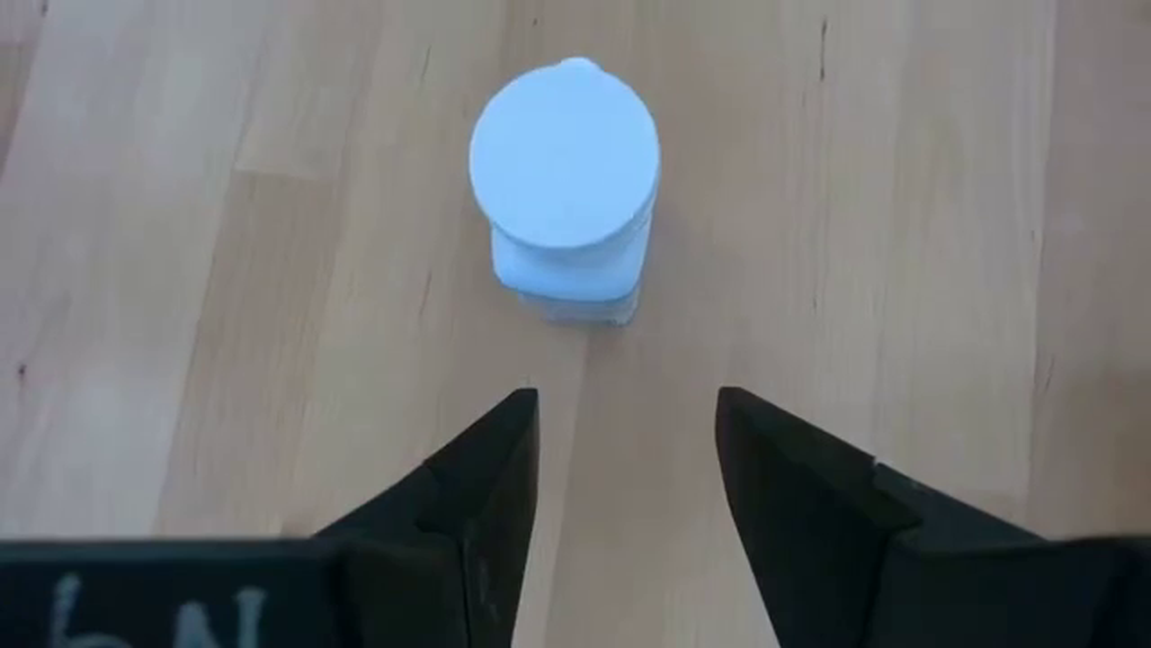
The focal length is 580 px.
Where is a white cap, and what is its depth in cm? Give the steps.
Pixel: (565, 143)
Edge pixels: (474, 185), (656, 128)
Apparent size = √((656 − 474)² + (185 − 128)²) = 191 px
True size ≈ 3.8 cm
Distance from the camera = focal length × true size ÷ apparent size = 580 × 3.8 ÷ 191 = 11.5 cm
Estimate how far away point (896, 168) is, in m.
0.192
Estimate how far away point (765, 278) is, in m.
0.192
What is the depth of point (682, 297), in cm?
19.3
